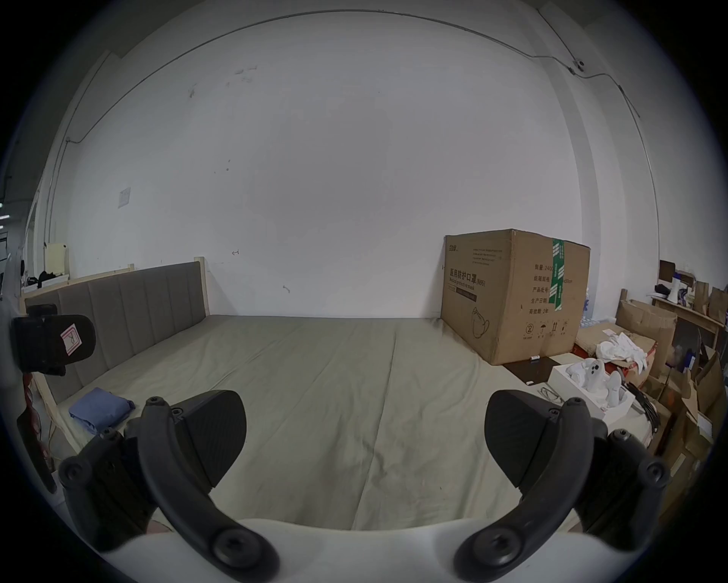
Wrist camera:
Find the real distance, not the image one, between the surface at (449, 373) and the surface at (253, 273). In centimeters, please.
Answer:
115.6
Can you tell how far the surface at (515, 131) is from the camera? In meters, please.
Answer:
1.009
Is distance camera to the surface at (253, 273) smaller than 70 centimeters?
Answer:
Nope
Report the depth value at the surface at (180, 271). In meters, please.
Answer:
0.916
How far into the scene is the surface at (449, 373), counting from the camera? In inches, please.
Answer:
25.6
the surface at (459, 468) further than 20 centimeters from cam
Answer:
Yep
